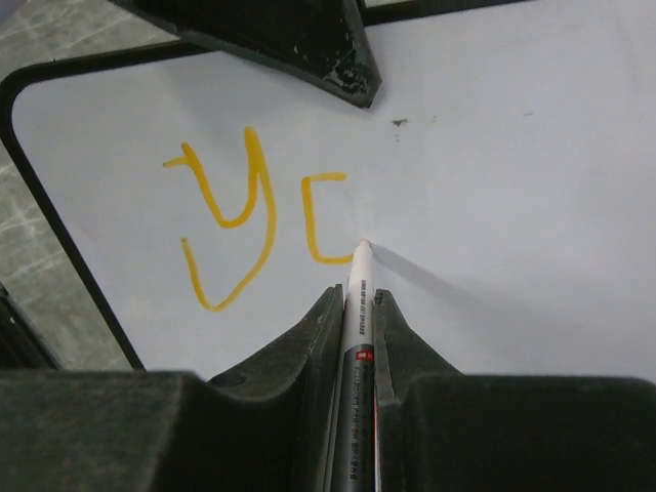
the surface at 374,198 camera depth:
7.2 inches
3D dist the surface at 374,198 to the surface at 395,347:
3.9 inches
lens-to-surface at 301,66 distance:
5.9 inches
the surface at 119,74 distance from viewpoint:
6.6 inches
